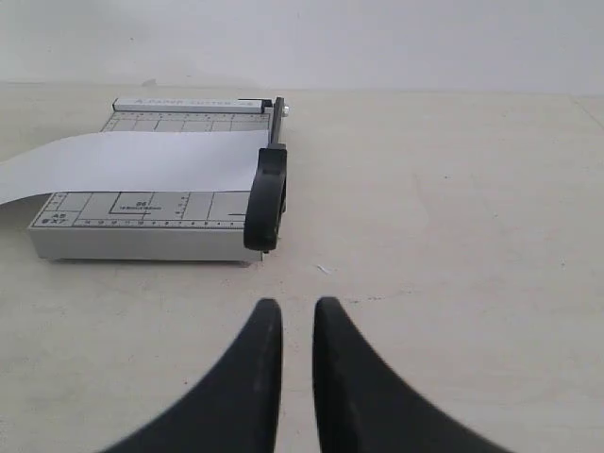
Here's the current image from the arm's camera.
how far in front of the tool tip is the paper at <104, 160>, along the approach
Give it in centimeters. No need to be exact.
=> 32 centimeters
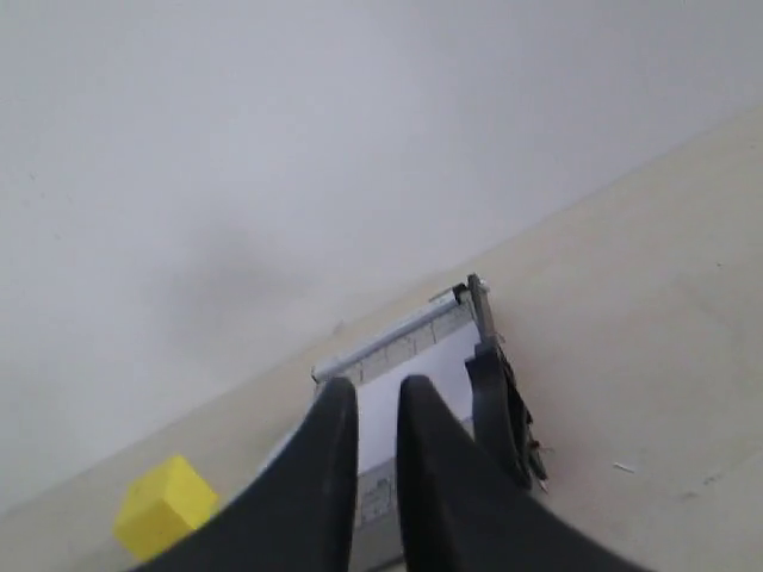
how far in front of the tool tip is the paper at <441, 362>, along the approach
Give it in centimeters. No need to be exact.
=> 32 centimeters
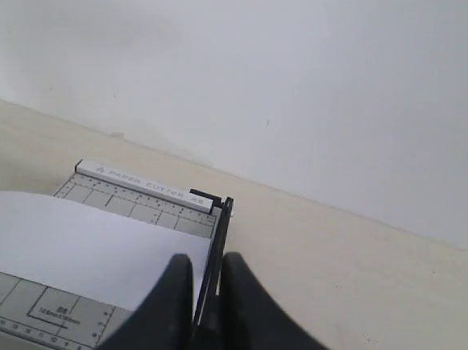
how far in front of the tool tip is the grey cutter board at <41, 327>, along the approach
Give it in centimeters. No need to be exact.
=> 14 centimeters
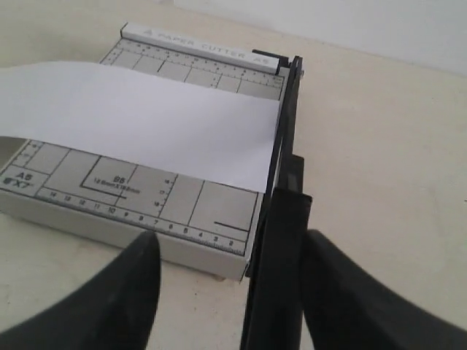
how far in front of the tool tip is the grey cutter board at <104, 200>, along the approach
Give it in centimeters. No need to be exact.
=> 11 centimeters
